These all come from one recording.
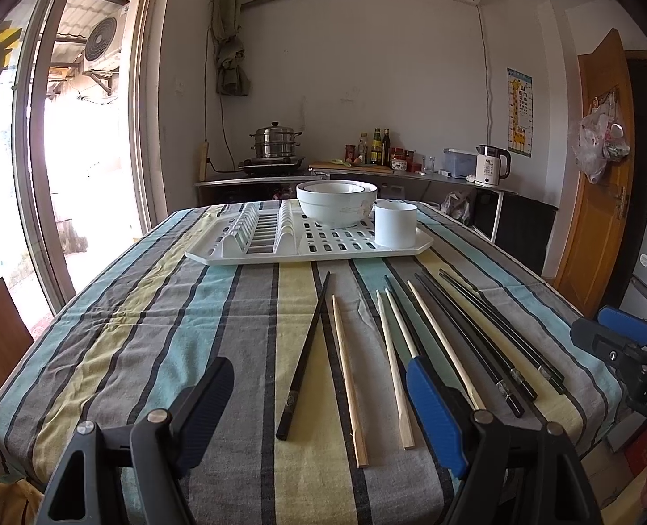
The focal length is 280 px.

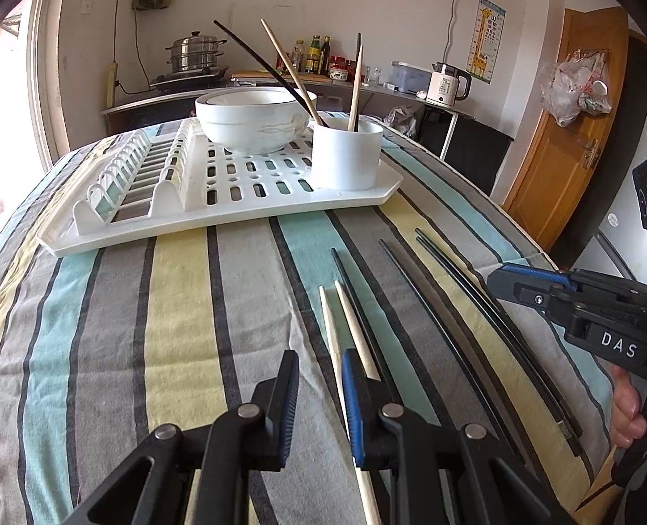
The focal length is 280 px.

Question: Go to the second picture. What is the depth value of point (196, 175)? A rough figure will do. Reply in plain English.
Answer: Measured from the camera, point (196, 175) is 11 inches away.

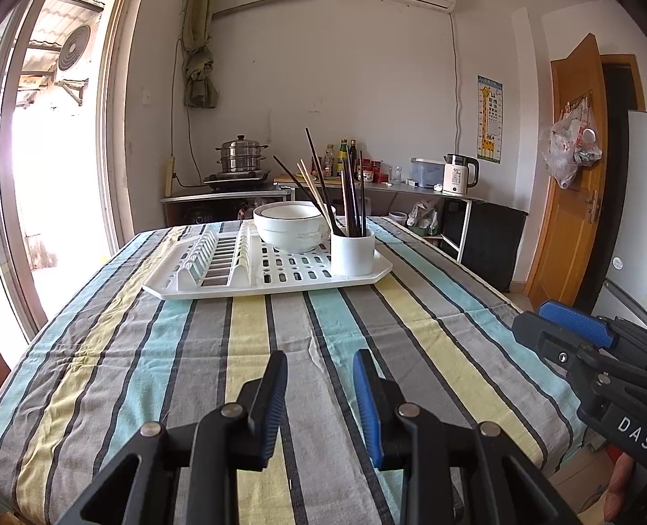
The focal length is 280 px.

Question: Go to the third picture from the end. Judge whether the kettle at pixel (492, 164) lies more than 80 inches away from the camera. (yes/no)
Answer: no

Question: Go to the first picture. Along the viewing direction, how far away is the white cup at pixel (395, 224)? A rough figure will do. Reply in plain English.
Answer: Seen from the camera, the white cup at pixel (395, 224) lies at a depth of 16 inches.

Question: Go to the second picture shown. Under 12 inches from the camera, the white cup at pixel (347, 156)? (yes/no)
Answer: yes

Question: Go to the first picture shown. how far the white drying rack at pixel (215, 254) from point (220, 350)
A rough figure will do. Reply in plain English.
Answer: The distance of the white drying rack at pixel (215, 254) from point (220, 350) is about 8 inches.

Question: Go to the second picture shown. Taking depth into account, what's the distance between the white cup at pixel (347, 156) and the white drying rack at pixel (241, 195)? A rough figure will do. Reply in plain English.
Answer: The distance separating the white cup at pixel (347, 156) and the white drying rack at pixel (241, 195) is roughly 4 inches.

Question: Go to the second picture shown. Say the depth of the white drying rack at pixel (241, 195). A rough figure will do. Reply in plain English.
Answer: The z-distance from the camera to the white drying rack at pixel (241, 195) is 10 inches.

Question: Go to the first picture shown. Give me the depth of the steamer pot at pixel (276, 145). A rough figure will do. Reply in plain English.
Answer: The steamer pot at pixel (276, 145) appears at a camera distance of 57 inches.

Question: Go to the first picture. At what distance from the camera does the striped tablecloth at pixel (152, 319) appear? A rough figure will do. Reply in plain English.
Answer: The z-distance from the camera to the striped tablecloth at pixel (152, 319) is 10 inches.

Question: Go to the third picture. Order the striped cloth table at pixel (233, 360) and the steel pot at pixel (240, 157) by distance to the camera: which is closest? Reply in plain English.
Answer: From the camera's viewpoint, the closer of the striped cloth table at pixel (233, 360) and the steel pot at pixel (240, 157) is the striped cloth table.

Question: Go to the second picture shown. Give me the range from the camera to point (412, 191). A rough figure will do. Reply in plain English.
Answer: The estimated depth of point (412, 191) from the camera is 12 inches.

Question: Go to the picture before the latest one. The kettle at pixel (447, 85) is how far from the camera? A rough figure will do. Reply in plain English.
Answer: Looking through the camera, the kettle at pixel (447, 85) is about 41 inches away.

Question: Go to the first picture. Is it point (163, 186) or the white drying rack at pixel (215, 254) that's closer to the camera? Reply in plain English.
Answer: Comparing point (163, 186) with the white drying rack at pixel (215, 254), the nearer to the camera is the white drying rack at pixel (215, 254).

